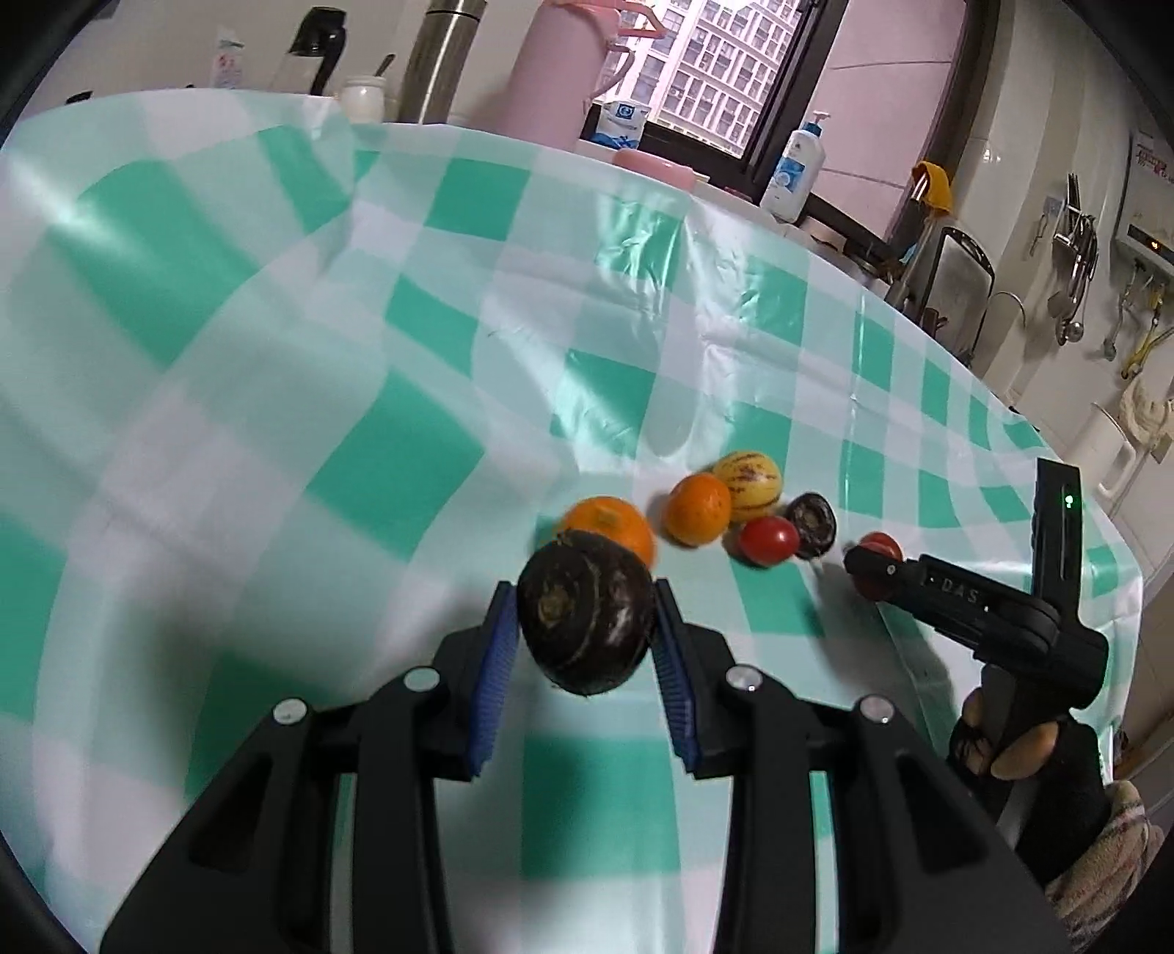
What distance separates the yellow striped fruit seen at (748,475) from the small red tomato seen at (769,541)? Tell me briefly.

Close to 3.9 centimeters.

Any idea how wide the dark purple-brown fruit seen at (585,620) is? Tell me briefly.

About 3.8 centimeters.

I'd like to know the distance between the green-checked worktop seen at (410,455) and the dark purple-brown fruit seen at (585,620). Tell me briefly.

~8.7 centimeters

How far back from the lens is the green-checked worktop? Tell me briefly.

14.8 centimeters, roughly.

